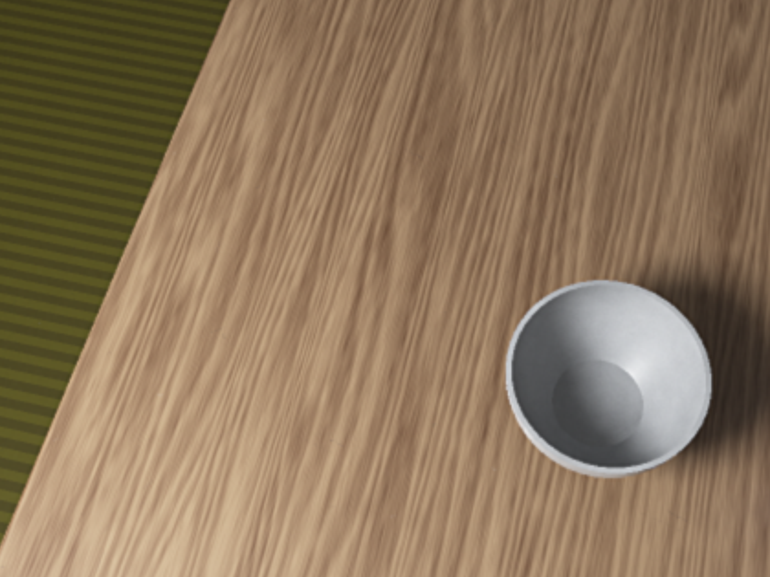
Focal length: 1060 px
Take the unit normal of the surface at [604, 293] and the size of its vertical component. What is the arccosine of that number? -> around 79 deg
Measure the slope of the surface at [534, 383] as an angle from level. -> around 49 deg
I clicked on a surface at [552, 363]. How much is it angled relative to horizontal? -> around 44 deg
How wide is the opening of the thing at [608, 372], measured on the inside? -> around 3.9 in
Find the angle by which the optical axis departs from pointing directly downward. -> around 26 deg
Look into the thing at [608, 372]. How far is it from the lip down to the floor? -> around 1.8 in
